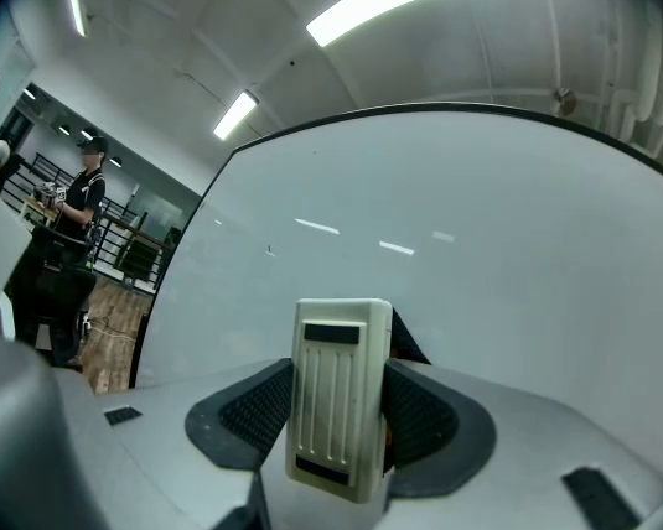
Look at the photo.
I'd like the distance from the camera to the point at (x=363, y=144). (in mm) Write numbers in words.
two hundred thirty-six millimetres
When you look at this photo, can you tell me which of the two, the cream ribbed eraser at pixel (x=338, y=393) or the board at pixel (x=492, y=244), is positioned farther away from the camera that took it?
the board
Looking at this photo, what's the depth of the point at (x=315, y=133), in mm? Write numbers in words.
three hundred eight millimetres
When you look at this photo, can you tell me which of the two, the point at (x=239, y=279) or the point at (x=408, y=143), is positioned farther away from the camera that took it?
the point at (x=239, y=279)
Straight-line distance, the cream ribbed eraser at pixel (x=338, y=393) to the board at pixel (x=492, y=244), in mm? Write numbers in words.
one hundred fifty-seven millimetres
